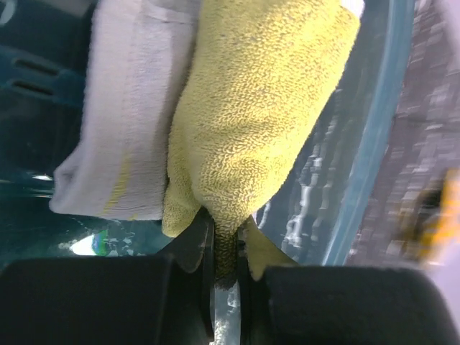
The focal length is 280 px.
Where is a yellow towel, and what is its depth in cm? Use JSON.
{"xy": [270, 57], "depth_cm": 10.7}
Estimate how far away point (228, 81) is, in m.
0.108
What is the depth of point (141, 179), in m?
0.131
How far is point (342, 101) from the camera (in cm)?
26.6
